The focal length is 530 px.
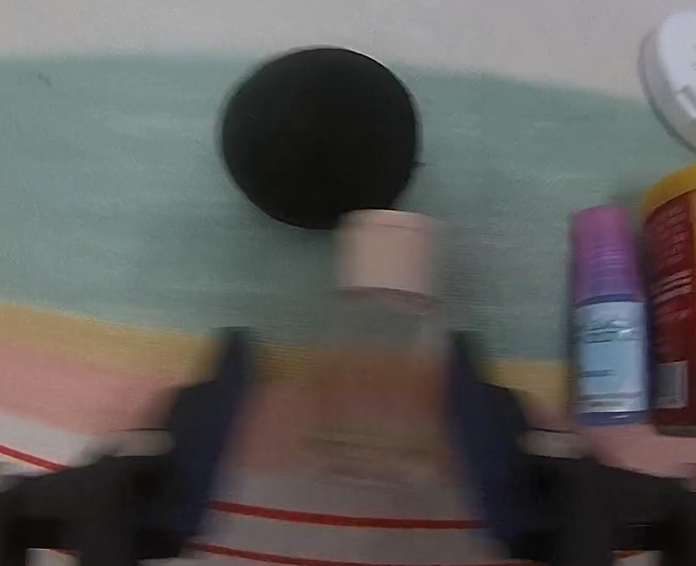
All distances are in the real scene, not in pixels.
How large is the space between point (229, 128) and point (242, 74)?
22 mm

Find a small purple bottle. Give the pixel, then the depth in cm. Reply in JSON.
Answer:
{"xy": [605, 318], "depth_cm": 12.2}

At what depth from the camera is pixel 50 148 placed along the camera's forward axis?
0.459ft

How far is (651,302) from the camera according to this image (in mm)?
117

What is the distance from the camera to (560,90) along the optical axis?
0.492 ft

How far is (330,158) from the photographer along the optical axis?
5.38 inches

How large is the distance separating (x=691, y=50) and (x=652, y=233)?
3.22 inches

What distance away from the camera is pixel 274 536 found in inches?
4.78

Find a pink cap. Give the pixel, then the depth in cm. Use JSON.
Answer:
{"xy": [388, 254], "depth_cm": 12.8}

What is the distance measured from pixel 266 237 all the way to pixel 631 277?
0.315ft

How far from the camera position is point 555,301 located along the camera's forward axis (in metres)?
0.14

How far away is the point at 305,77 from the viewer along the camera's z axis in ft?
0.45

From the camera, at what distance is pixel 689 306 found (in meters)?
0.10

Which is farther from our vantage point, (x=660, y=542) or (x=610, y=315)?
(x=610, y=315)

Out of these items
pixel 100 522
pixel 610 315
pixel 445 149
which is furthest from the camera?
pixel 445 149

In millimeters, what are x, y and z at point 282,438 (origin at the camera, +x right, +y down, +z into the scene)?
(-16, 39, 127)

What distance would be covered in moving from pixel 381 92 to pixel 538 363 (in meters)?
0.09

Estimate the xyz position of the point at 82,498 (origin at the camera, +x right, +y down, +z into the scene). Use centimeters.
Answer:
(-4.0, 3.5, 7.0)

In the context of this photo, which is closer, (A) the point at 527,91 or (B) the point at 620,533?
(B) the point at 620,533
